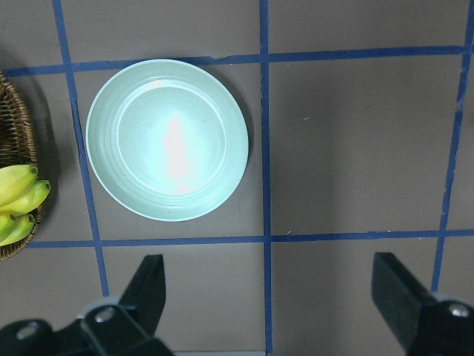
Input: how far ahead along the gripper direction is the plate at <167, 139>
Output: 28.6cm
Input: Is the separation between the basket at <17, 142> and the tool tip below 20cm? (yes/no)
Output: No
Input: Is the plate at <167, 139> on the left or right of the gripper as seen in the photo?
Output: Left
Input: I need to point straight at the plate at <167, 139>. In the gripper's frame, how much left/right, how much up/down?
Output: 11.4cm left / 2.8cm up
